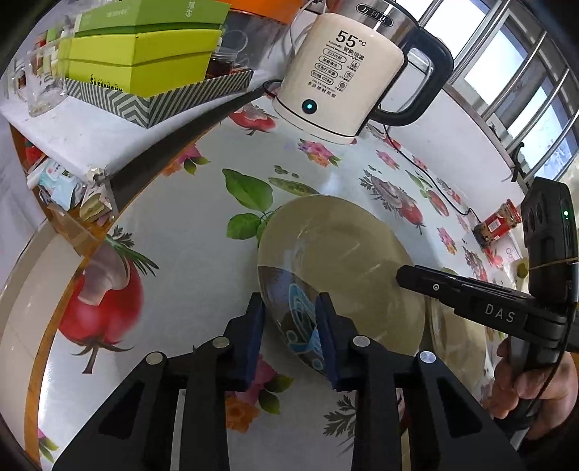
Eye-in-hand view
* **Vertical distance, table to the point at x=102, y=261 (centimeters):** 0.0
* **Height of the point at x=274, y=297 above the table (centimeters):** 2.0
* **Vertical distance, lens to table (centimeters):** 12.7
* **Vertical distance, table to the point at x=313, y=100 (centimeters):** 4.4
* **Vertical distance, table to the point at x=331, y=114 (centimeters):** 3.8
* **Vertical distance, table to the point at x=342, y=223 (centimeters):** 1.6
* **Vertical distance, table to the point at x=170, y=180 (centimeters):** 0.0
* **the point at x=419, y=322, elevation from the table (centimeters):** 1.9
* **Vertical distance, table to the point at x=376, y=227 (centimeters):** 1.9
